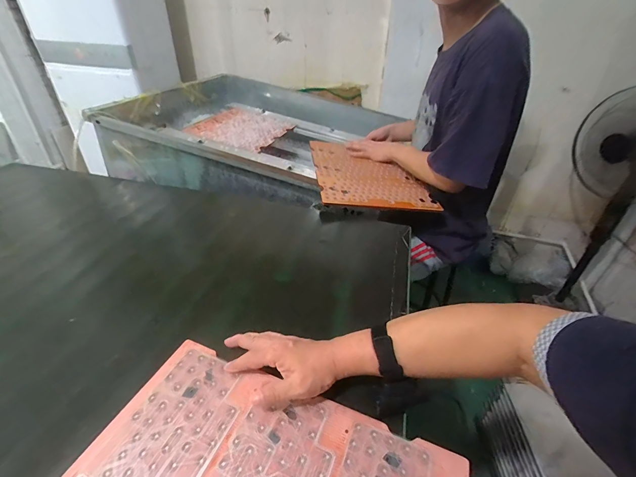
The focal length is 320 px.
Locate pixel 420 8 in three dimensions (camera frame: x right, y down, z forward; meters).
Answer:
(0.374, -0.835, 1.158)

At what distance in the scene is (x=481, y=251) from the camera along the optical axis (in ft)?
4.699

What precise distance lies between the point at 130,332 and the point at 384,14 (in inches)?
55.14

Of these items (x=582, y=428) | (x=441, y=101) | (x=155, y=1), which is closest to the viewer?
(x=582, y=428)

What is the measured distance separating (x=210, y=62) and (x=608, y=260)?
190.6 cm

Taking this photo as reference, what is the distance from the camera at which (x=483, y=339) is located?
33.2 cm

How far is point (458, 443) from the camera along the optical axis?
1029 mm

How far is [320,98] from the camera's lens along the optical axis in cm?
141.4

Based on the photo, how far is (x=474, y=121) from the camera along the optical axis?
2.163 ft

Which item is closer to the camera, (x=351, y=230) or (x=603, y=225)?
(x=351, y=230)

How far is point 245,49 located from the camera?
4.981 ft

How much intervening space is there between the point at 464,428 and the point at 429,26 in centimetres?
138.9

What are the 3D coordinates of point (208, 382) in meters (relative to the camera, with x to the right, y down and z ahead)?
(-0.140, 0.185, 0.408)

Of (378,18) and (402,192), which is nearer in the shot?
(402,192)

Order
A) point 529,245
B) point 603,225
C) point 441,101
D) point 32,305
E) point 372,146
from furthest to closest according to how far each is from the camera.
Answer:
point 529,245
point 603,225
point 372,146
point 441,101
point 32,305

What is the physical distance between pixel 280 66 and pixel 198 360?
147.9 cm

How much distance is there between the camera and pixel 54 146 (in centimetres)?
167.7

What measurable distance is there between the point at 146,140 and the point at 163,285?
0.567 meters

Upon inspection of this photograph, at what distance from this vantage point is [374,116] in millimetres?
1397

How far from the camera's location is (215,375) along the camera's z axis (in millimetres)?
416

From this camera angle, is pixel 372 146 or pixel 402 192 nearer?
pixel 402 192

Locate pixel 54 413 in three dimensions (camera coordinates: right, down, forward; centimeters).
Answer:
(-31.8, 21.1, 38.4)

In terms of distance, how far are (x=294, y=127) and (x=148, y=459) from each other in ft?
3.954
